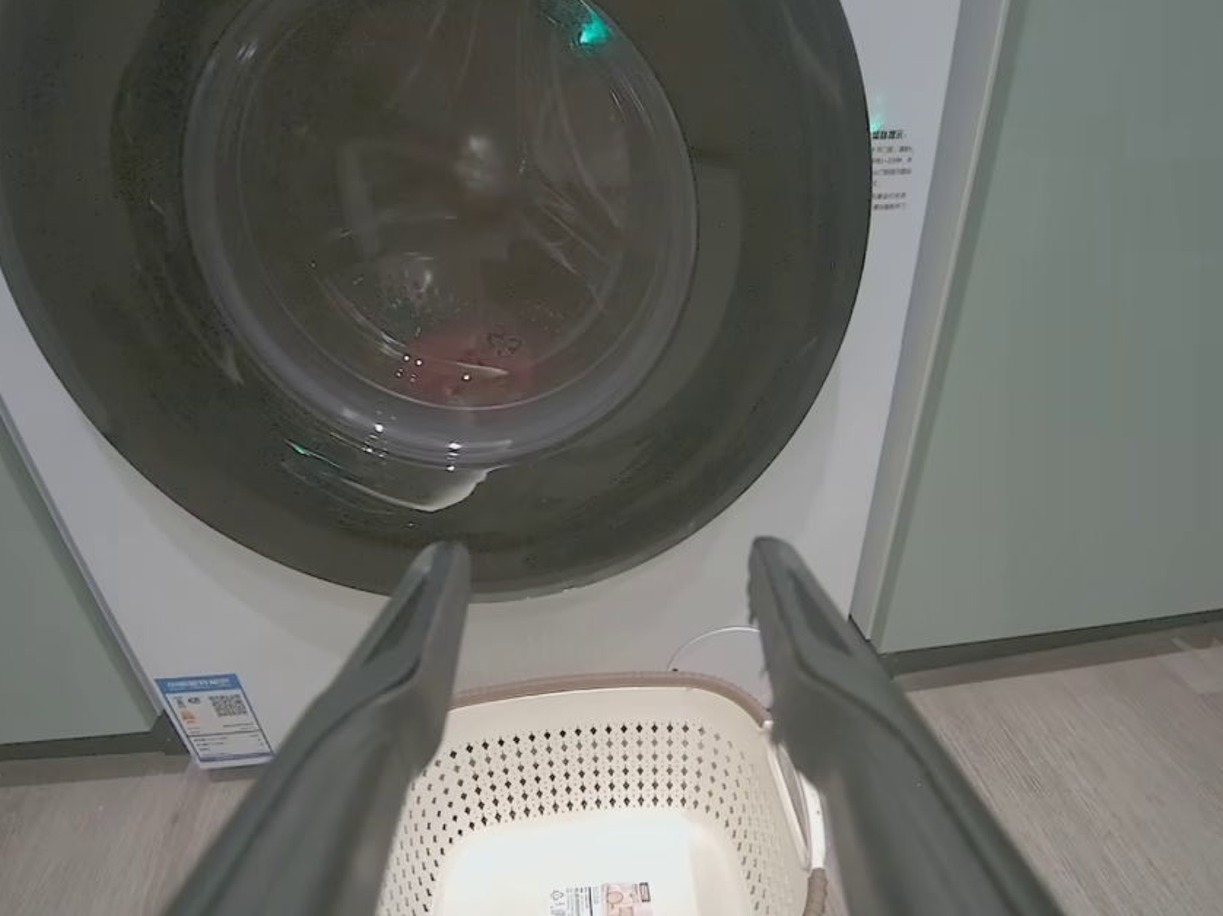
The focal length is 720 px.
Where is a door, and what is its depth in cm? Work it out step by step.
Location: (63, 337)
Edge pixels: (8, 282), (857, 282)
Size in the image = 857 - 8 = 849 px
Real size ≈ 47.4 cm
Depth = focal length * real size / size in the image = 720 * 47.4 / 849 = 40.2 cm
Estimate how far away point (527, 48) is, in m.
0.388
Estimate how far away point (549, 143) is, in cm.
41.9
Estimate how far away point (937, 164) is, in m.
0.435
